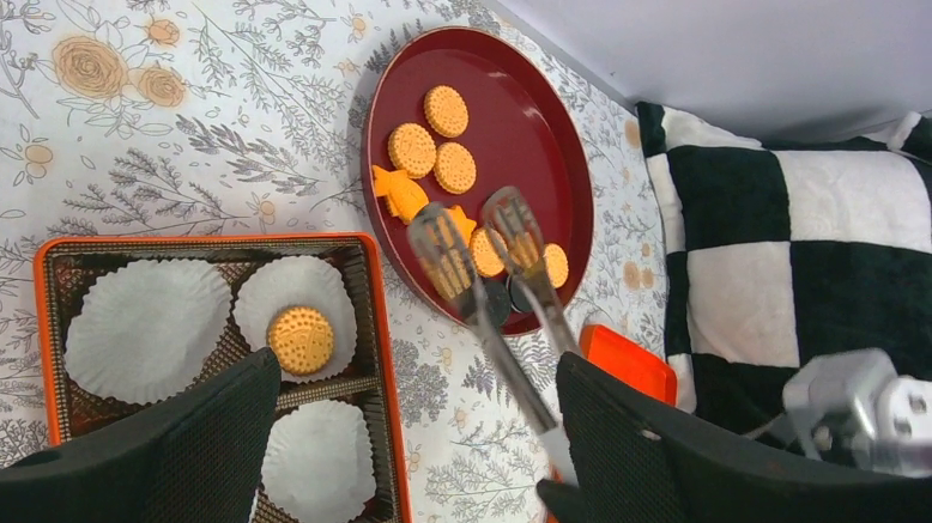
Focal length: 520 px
With respect to the gripper tips, the lateral displacement of the white fluted paper cup near <146, 328> is 17.1 cm to the left.
Projected onto the approach axis, the distance from the fingertips to the white fluted paper cup near <146, 328> comes to 10.5 cm.
